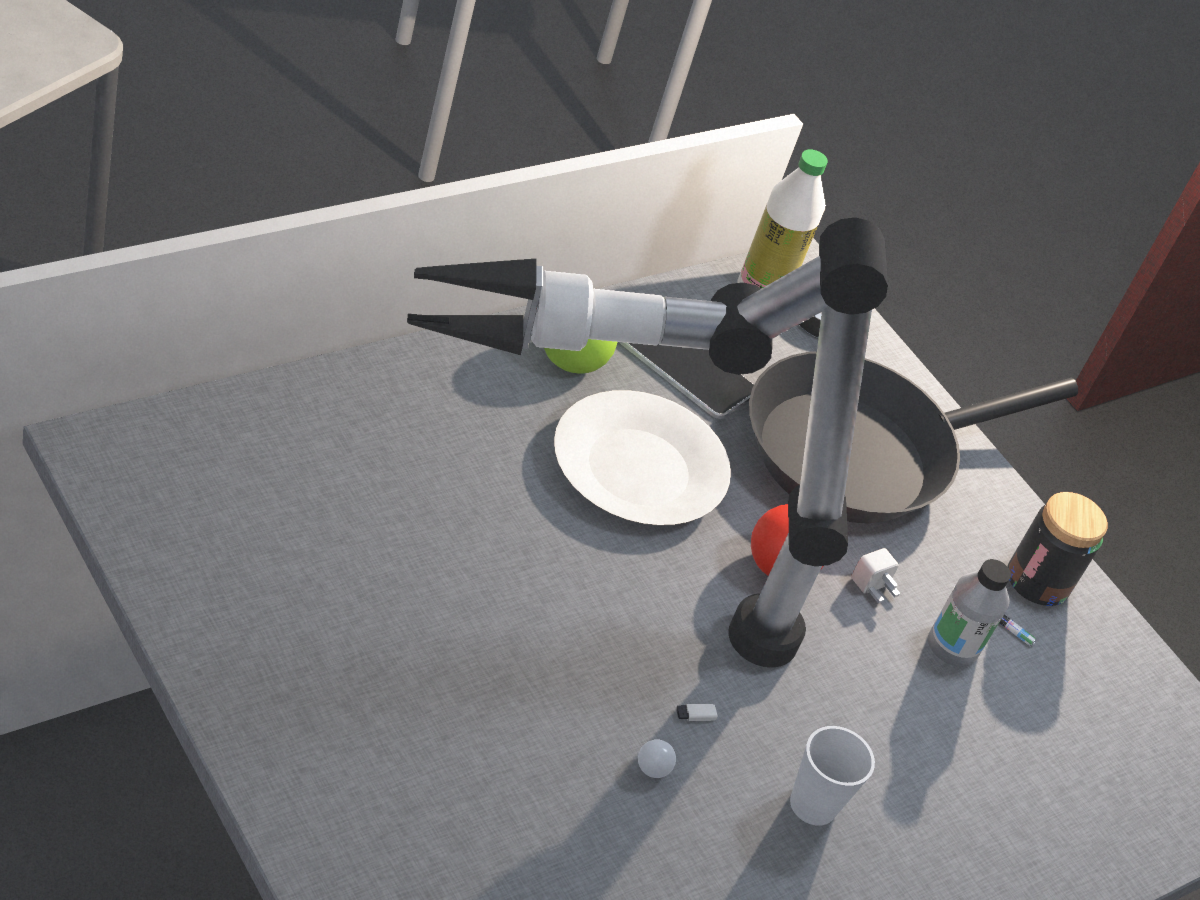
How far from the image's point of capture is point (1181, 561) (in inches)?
128.39

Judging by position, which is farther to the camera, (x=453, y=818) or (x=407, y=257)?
(x=407, y=257)

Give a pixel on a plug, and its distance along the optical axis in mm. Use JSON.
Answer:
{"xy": [697, 712], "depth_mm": 1954}

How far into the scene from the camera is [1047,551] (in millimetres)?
2119

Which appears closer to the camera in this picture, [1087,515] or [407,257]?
[1087,515]

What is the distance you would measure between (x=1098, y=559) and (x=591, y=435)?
1320mm

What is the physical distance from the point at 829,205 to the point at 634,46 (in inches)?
20.24

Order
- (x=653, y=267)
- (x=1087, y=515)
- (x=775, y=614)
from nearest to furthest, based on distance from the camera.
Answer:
(x=775, y=614) < (x=1087, y=515) < (x=653, y=267)

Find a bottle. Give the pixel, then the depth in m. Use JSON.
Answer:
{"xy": [787, 223], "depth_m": 2.316}

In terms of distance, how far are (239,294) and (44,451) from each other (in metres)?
0.294

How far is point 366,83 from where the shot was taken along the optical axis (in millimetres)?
3608

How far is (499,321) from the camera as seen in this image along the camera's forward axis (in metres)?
1.783

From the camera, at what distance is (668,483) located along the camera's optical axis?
7.091 feet

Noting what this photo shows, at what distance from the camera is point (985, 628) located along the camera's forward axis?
204.3 centimetres

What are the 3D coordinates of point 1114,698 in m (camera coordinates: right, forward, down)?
(0.528, 2.107, 0.255)

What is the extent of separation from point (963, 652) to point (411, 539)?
56.7 centimetres

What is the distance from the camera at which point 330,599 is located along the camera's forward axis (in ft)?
6.411

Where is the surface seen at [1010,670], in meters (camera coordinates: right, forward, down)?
(0.420, 2.100, 0.226)

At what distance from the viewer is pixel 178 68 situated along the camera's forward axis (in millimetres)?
3513
